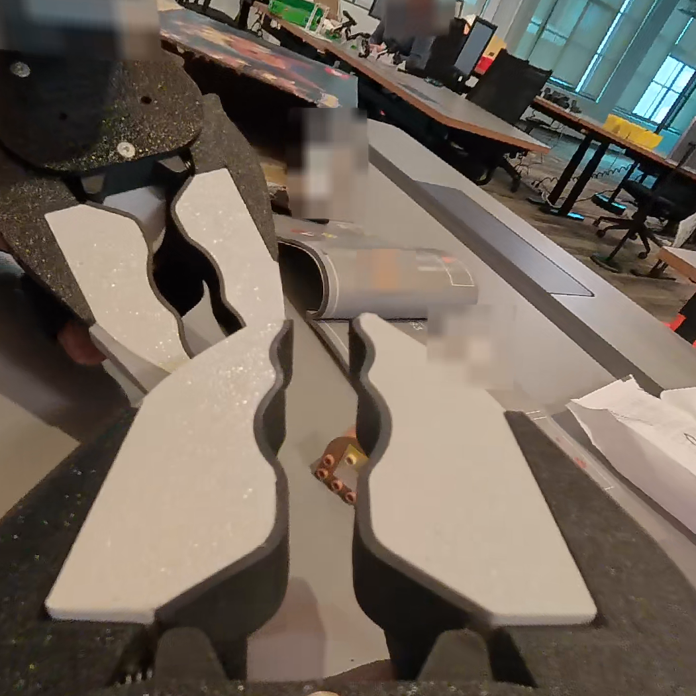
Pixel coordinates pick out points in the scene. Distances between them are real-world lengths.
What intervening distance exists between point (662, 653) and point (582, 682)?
1.1cm

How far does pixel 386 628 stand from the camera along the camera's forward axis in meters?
0.075

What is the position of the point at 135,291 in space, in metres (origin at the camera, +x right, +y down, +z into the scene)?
(-0.072, -0.019, 0.175)

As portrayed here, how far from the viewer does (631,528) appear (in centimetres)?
7.6

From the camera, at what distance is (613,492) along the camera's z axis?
301 millimetres

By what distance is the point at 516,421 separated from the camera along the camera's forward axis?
0.095 m

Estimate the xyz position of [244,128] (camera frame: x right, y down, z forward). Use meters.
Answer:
(-0.118, -0.240, 0.585)

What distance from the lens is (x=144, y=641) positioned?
0.060 m

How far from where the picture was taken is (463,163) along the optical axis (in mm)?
2885

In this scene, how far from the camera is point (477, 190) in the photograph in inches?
30.76

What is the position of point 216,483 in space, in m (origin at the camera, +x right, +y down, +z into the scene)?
(-0.020, 0.020, 0.078)

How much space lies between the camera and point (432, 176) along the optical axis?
2.462 ft

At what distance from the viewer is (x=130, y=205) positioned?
0.202 m
